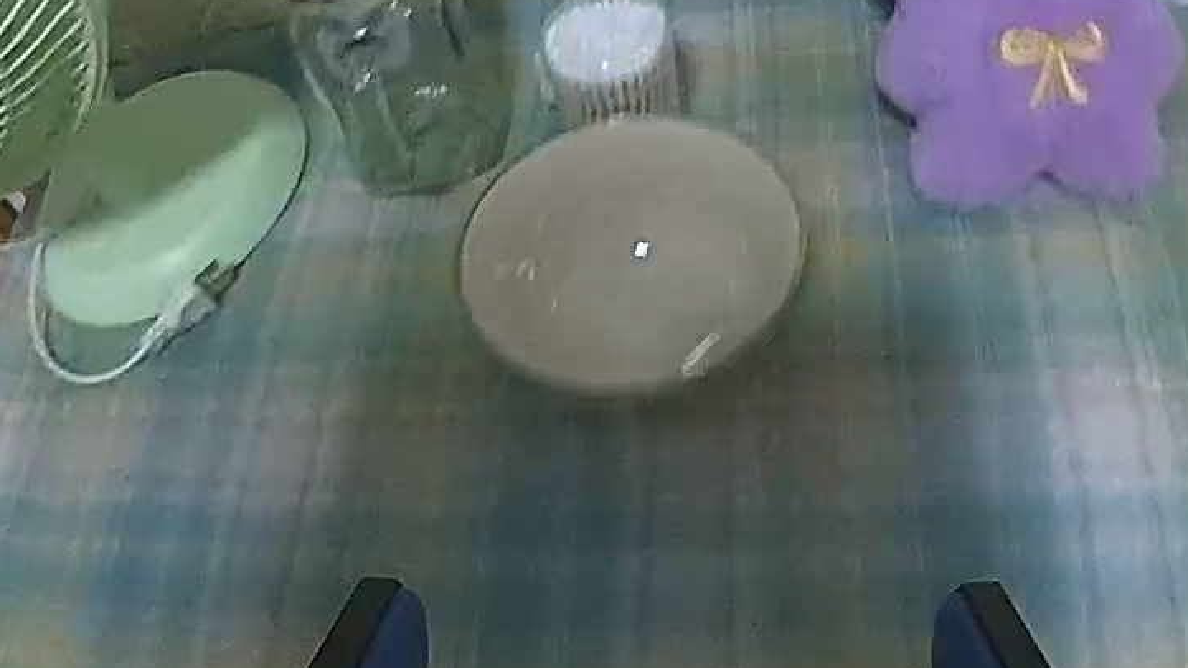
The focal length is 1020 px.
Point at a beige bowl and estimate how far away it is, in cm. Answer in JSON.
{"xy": [632, 258], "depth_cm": 40.4}
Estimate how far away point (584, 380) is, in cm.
33.1
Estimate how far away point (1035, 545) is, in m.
0.351
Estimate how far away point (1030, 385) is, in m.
0.387
